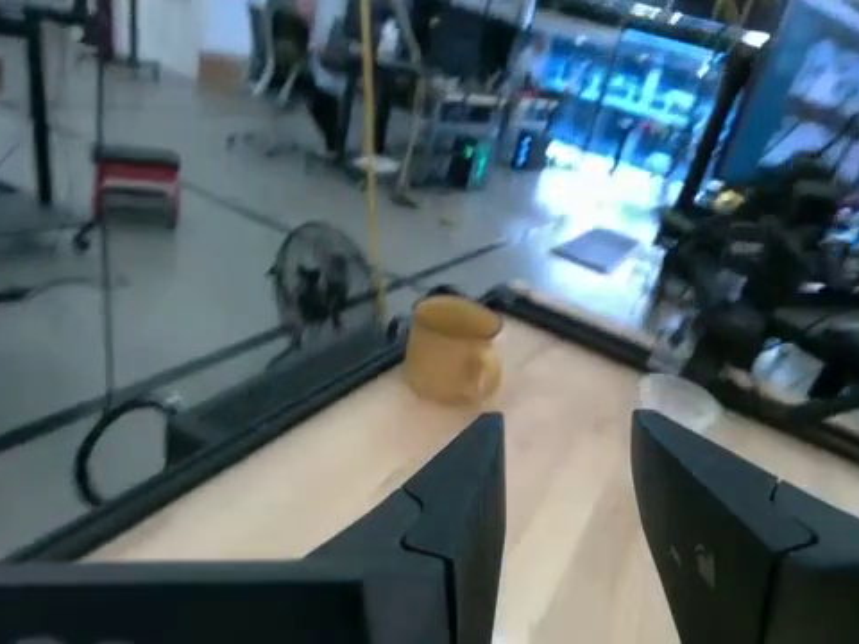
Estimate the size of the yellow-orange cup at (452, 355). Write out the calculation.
Actual span ~ 14.0 cm
Endpoints: (451, 405), (455, 294)
Apparent span = sqrt((455 - 451)**2 + (405 - 294)**2) = 111 px
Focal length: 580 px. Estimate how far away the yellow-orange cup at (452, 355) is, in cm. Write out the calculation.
Distance from the camera = focal length * actual span / apparent span = 580 * 14.0 / 111 = 73.2 cm
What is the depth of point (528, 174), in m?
6.315
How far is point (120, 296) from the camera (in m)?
2.408
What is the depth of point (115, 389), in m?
1.899
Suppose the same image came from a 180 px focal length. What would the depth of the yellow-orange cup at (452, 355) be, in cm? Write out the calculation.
Distance from the camera = focal length * actual span / apparent span = 180 * 14.0 / 111 = 22.7 cm
